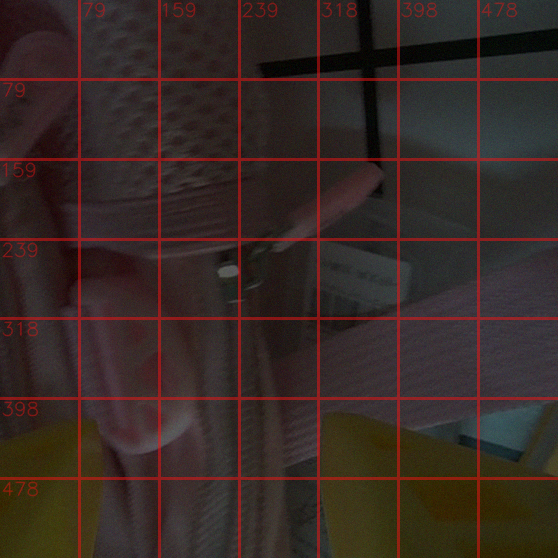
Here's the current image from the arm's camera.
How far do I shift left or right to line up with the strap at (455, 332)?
right: 47 mm

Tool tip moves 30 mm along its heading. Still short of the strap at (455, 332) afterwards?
no

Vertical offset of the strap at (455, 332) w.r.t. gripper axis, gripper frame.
up: 9 mm

